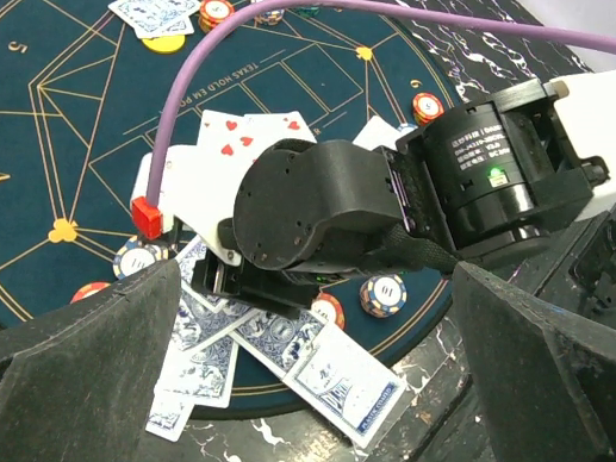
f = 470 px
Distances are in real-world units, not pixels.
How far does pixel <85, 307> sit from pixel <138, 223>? About 17.5 cm.
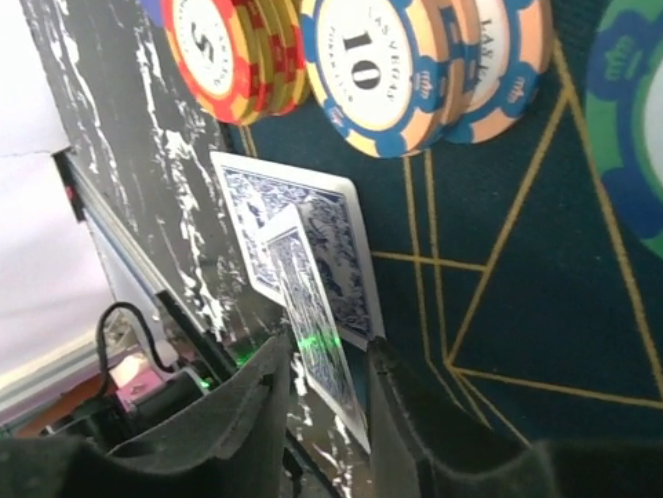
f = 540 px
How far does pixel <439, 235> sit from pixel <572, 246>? About 3.5 cm.
